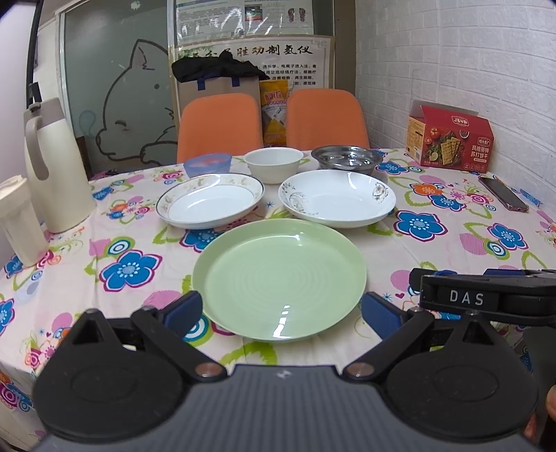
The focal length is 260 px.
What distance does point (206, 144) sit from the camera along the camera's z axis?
98.4 cm

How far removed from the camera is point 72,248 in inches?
12.68

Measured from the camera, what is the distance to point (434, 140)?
0.533m

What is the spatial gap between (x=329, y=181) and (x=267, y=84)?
111.3cm

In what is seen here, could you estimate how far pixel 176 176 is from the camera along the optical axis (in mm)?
547

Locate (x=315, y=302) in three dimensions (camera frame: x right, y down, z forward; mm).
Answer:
(28, 70, 245)

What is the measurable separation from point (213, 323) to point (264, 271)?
8.4 centimetres

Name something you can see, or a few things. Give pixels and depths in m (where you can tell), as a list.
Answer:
- gold-rimmed white plate (210,201): 0.428 m
- steel bowl (346,159)
- floral white plate (337,198): 0.428 m
- green plate (280,276): 0.276 m
- cream thermos (54,167)
- white cup (19,221)

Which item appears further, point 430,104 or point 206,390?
point 430,104

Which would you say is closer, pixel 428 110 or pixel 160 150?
pixel 428 110

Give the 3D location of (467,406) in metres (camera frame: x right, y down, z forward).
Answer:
(0.041, 0.039, 0.037)

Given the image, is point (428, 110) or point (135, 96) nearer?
point (428, 110)

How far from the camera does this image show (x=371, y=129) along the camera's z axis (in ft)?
4.223

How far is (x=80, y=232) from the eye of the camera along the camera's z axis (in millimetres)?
363

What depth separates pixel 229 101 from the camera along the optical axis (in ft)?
3.111

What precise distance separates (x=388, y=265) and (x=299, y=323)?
131 mm

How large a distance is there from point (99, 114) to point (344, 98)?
1509 mm

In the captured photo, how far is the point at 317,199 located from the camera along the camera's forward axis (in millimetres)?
423
